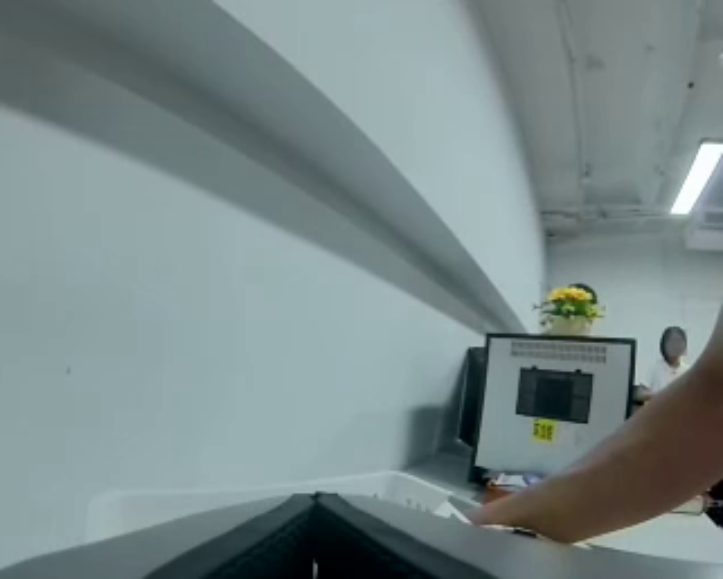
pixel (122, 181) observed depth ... 378 millimetres.
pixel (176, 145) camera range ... 443 millimetres.
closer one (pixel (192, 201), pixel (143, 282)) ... Pixel (143, 282).
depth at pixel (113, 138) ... 363 millimetres.
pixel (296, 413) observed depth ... 661 millimetres.
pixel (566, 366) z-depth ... 876 millimetres.
